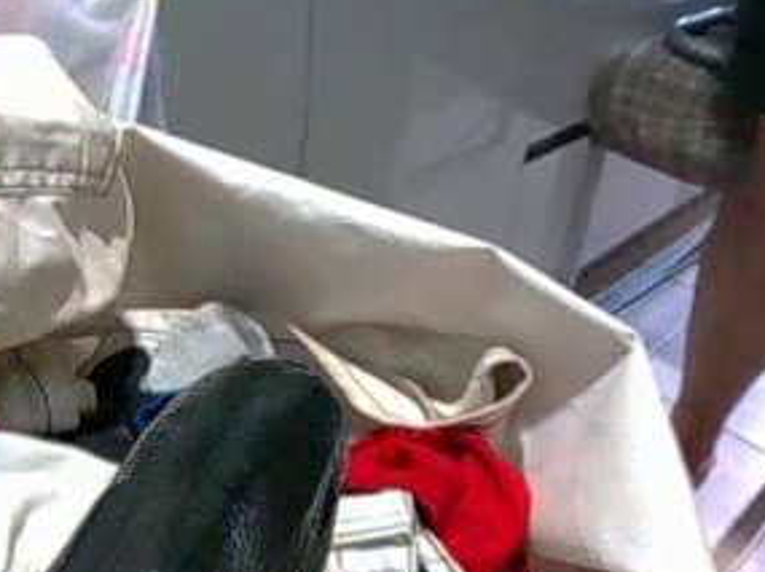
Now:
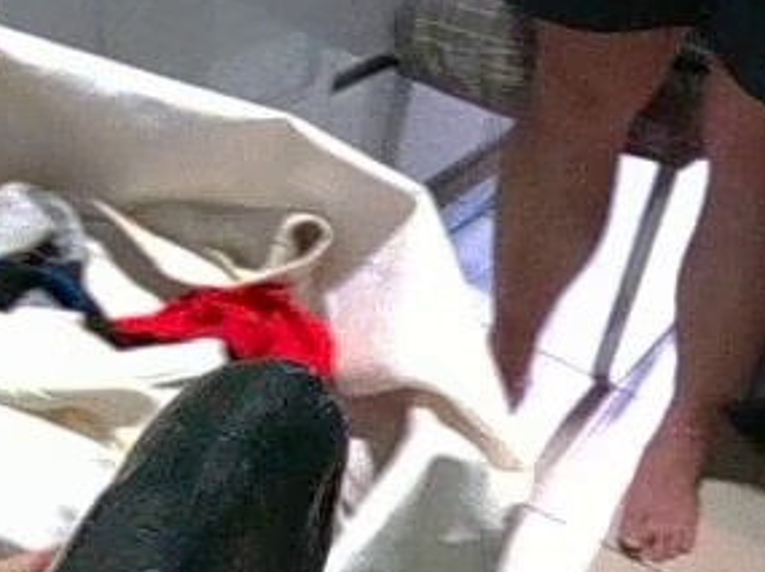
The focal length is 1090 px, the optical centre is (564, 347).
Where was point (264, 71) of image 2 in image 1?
[460, 143]
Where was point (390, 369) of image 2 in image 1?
[593, 544]
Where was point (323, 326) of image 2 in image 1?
[518, 475]
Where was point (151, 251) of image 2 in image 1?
[342, 380]
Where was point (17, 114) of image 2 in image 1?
[217, 234]
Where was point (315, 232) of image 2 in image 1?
[515, 372]
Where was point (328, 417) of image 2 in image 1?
on the gripper
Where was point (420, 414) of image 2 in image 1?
out of view
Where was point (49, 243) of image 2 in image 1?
[242, 368]
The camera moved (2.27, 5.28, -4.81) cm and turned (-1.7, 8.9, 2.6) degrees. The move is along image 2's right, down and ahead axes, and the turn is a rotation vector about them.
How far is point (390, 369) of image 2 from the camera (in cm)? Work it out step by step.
Match in image 1: (593, 544)
Lens distortion: small
Without the rotation = (593, 544) rotated by (1.7, -8.9, -2.6) degrees = (431, 514)
Disparity in y = 514 - 369 = 145 px
Pixels from centre = 514 - 347 = 167 px
Depth = (focal length * move down - pixels from centre * move ahead) / disparity = (1090 * 5.28 - 167 * (-4.81)) / 145 = (5755.2 - (-803.27)) / 145 = 6558.47 / 145 = 45.2 cm
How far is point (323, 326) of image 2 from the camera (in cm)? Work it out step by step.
Match in image 1: (518, 475)
Lens distortion: small
Without the rotation = (518, 475) rotated by (1.7, -8.9, -2.6) degrees = (352, 450)
Disparity in y = 450 - 326 = 124 px
Pixels from centre = 450 - 347 = 103 px
Depth = (focal length * move down - pixels from centre * move ahead) / disparity = (1090 * 5.28 - 103 * (-4.81)) / 124 = (5755.2 - (-495.43)) / 124 = 6250.63 / 124 = 50.4 cm
